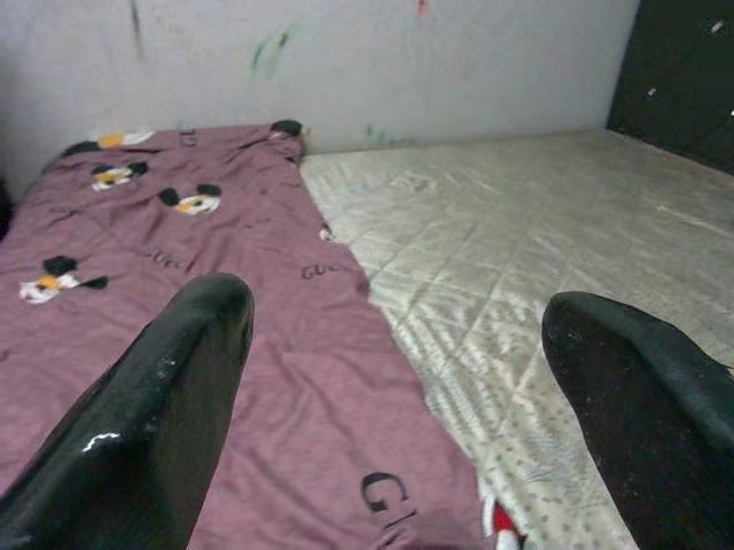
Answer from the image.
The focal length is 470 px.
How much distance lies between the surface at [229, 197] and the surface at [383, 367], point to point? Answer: 23.0 inches
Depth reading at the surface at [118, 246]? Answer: 31.5 inches
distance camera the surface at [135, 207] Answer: 35.6 inches
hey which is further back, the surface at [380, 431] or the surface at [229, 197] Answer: the surface at [229, 197]
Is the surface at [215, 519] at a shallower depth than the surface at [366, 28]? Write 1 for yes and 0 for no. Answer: 1
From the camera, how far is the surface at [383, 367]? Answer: 21.9 inches
